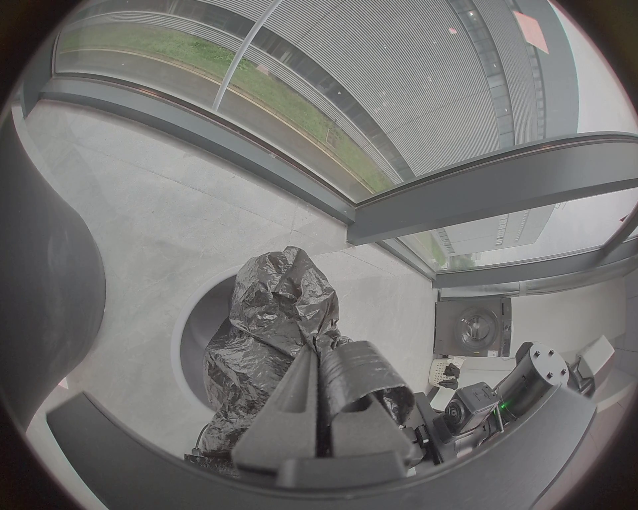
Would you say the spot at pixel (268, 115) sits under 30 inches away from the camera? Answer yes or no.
yes

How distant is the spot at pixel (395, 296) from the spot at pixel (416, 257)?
~15.7 inches

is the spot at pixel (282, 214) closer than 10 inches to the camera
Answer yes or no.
no

